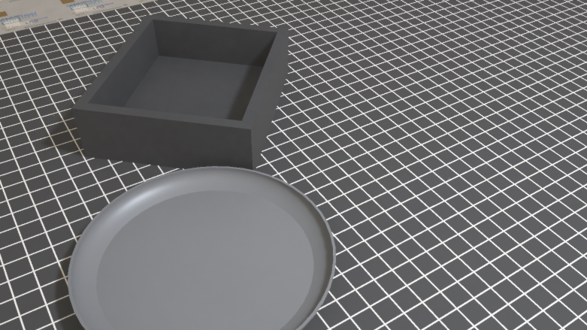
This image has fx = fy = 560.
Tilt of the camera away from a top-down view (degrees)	49
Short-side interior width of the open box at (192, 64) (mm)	96
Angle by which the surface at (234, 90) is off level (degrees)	0
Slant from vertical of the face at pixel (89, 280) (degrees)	62
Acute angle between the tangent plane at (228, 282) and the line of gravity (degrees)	90
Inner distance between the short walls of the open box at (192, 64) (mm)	114
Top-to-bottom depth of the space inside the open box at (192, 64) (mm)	31
